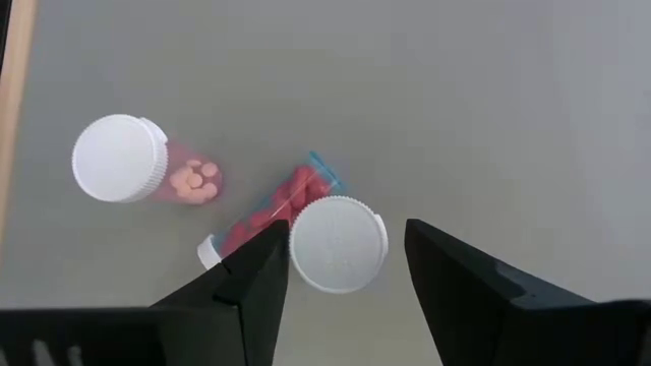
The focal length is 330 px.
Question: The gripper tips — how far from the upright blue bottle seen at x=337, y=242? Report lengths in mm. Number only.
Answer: 24

